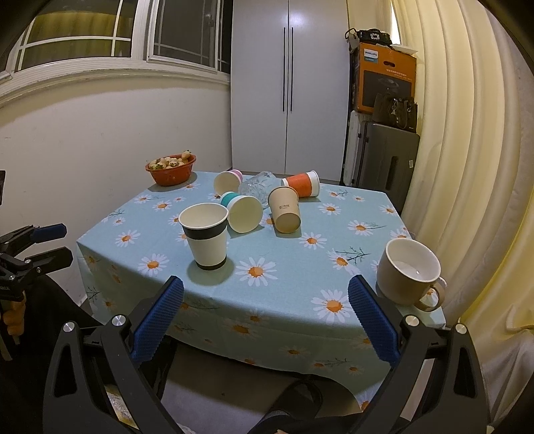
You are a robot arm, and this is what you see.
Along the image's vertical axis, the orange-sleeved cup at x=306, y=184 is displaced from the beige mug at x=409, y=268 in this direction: up.
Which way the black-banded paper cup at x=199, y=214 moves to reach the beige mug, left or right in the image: right.
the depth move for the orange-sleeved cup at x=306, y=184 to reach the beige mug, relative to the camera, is closer
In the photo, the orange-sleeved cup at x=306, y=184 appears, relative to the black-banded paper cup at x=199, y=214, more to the right.
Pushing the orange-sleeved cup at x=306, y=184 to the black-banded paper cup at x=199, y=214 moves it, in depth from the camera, closer
